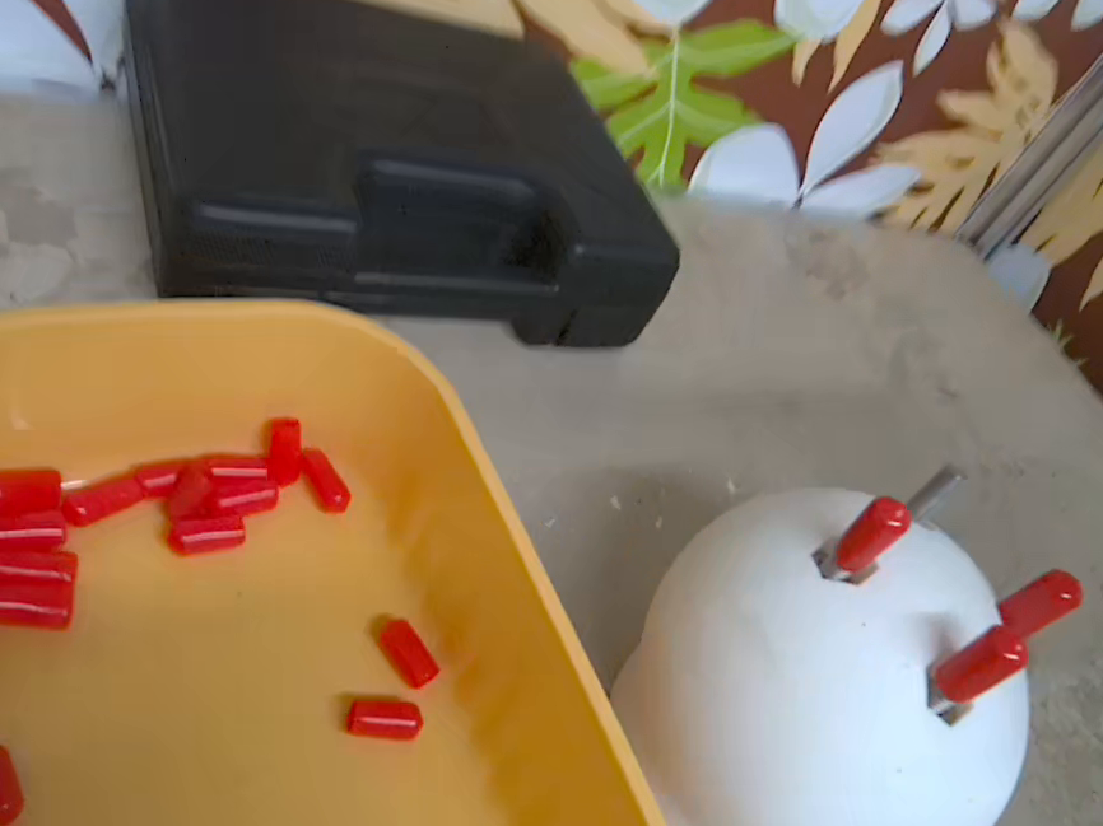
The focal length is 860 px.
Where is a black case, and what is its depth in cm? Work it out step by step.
Location: (377, 159)
Endpoints: (134, 120), (638, 184)
Span in the image = √((638 − 134)² + (184 − 120)²) = 508 px
True span ≈ 22.7 cm
Depth = focal length × true span / span in the image = 860 × 22.7 / 508 = 38.4 cm
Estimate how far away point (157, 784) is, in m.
0.24
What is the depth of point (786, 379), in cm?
49.9
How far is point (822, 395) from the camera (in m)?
0.51
